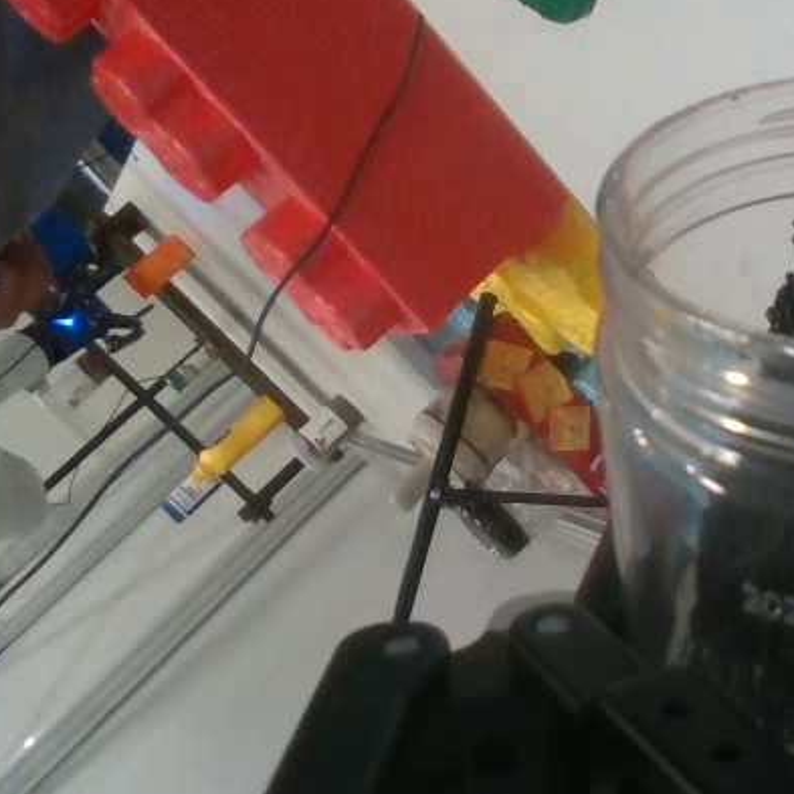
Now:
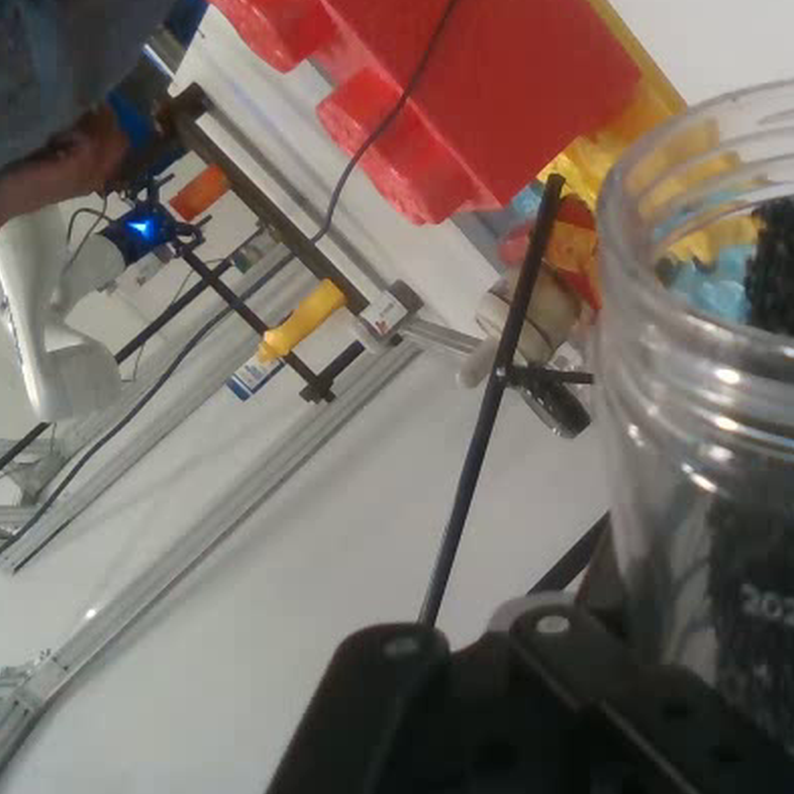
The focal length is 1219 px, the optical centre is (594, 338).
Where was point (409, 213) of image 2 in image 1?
[336, 339]
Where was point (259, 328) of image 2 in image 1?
[196, 447]
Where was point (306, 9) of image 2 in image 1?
[228, 141]
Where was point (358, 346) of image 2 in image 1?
[297, 463]
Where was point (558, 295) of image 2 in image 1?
[493, 414]
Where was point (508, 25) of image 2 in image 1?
[432, 152]
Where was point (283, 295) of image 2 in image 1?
[220, 414]
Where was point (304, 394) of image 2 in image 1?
[242, 514]
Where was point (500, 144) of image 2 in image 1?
[426, 269]
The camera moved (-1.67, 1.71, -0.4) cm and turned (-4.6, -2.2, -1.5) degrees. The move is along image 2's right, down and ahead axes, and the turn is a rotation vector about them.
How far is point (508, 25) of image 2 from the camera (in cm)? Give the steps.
In image 1: (432, 152)
Lens distortion: small
Without the rotation = (432, 152) rotated by (4.6, 2.2, 1.5) degrees = (484, 48)
Shift in x = 484 - 508 = -24 px
Pixels from centre = 484 - 594 = -110 px
Depth = (focal length * move right - pixels from centre * move ahead) / shift = (1219 * (-1.67) - (-110) * (-0.4)) / (-24) = (-2035.73 - 44) / (-24) = -2079.73 / (-24) = 86.7 cm
